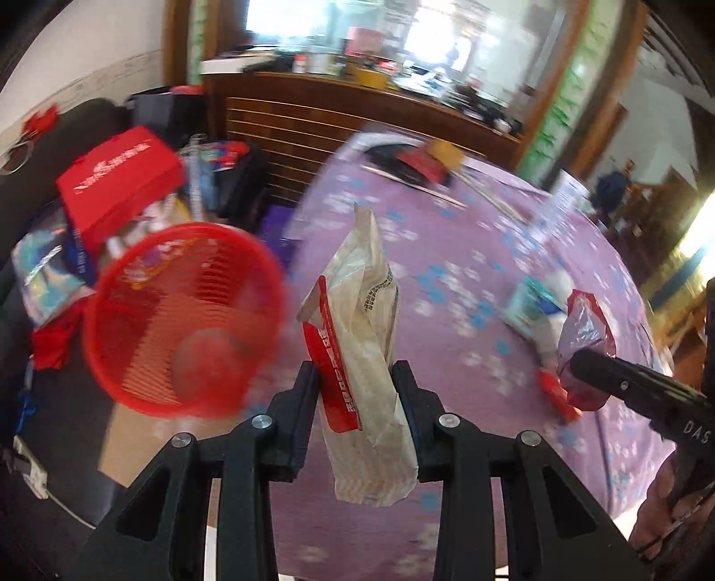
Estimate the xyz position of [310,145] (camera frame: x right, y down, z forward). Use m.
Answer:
(-0.165, -0.550, 0.874)

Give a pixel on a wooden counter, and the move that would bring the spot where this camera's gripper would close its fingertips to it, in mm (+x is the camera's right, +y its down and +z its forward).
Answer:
[357,116], offset (6, -624, 627)

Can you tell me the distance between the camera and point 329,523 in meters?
0.156

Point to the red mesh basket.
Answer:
[178, 322]

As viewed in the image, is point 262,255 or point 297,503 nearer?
point 297,503

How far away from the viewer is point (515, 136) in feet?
2.381

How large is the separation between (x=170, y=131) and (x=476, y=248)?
1.030 meters

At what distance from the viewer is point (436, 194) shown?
0.466 m

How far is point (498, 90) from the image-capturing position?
789 millimetres

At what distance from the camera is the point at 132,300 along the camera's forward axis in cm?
25.3

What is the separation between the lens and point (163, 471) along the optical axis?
0.161 ft

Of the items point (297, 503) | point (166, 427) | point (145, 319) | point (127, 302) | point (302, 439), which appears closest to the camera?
point (302, 439)

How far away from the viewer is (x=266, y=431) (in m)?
0.071

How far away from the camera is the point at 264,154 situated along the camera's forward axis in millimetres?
906

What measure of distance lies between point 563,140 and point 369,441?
1281 mm

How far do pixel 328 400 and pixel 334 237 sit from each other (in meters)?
0.265

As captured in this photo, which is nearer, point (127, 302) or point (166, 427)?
point (127, 302)

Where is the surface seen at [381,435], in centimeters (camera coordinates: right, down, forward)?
(0.8, 4.2, 7.7)

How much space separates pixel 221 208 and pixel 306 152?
375 millimetres

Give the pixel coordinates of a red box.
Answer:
(115,188)
